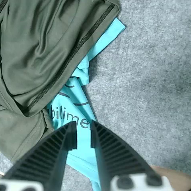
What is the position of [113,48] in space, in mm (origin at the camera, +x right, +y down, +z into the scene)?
(25, -65, 252)

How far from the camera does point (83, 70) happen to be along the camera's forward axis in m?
0.230

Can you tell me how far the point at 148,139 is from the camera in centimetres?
24.0

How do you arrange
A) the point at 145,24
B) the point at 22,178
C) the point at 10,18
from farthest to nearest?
the point at 145,24 > the point at 10,18 > the point at 22,178

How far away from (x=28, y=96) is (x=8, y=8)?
4.83 inches

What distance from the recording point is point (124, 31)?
0.249 metres

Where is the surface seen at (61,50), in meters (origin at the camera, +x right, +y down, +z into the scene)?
(-0.042, -0.055, 0.217)

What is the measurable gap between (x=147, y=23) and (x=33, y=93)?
0.175m

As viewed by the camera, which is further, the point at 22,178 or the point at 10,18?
the point at 10,18

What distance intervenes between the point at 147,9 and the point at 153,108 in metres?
0.131

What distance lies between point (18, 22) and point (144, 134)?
21.7 cm

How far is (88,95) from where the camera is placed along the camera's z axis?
0.850ft

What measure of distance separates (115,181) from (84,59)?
0.175 m

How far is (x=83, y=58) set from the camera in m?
0.227

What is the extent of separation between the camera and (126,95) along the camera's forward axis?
0.813ft

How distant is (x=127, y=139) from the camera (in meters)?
0.246

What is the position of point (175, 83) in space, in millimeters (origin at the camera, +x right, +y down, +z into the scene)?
(102, -15, 236)

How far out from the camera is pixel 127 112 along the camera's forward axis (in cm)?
24.7

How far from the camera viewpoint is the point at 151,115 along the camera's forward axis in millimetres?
240

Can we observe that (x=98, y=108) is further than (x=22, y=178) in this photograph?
Yes

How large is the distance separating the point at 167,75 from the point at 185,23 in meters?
0.068

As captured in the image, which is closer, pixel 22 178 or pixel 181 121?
pixel 22 178

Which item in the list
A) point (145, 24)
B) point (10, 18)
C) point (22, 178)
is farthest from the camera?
point (145, 24)
